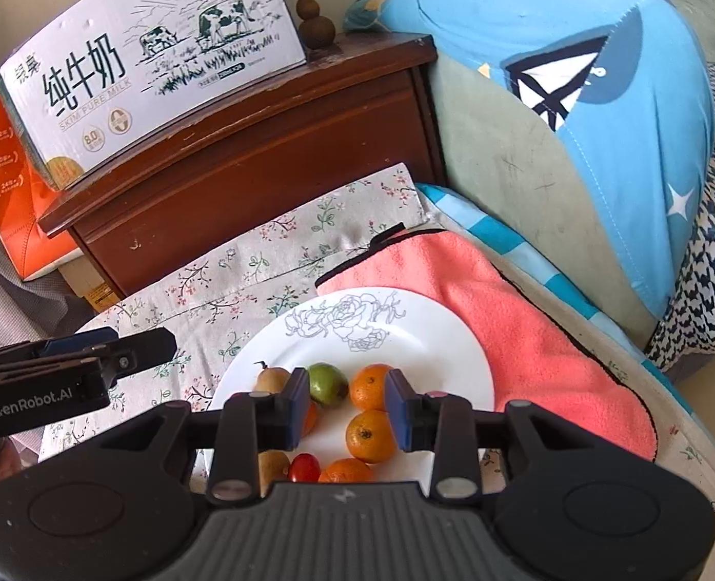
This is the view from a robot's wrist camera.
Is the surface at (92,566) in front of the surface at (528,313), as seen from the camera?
Yes.
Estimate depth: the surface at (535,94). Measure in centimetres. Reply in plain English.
The camera is 22.6 centimetres from the surface at (535,94).
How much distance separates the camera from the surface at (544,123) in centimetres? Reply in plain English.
Roughly 23.7 centimetres from the viewpoint.
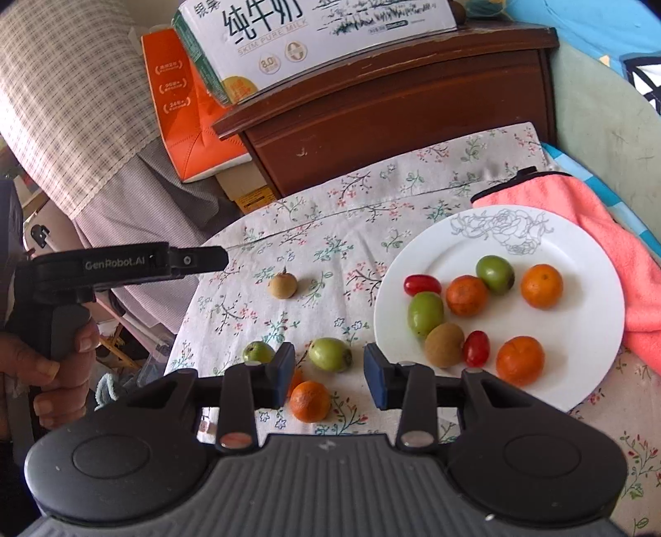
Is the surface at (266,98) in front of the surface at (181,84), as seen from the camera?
Yes.
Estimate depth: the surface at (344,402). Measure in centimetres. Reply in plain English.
The camera is 21.7 centimetres from the surface at (344,402).
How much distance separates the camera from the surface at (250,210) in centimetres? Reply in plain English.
Roughly 63.7 centimetres from the viewpoint.
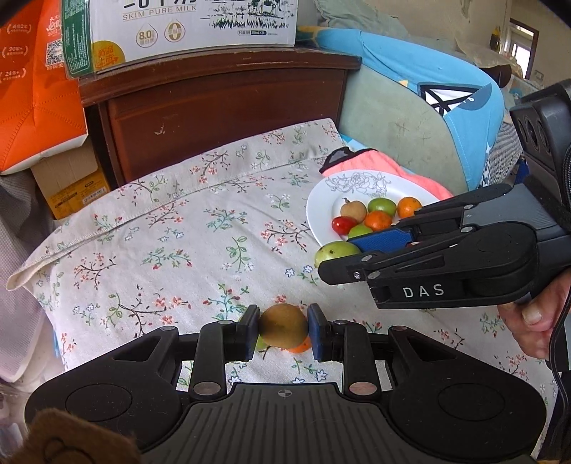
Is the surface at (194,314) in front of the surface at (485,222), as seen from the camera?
No.
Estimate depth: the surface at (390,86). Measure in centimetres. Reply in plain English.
The camera is 40.8 centimetres from the surface at (390,86).
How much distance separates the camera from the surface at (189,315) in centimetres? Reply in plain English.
Roughly 21.3 centimetres from the viewpoint.
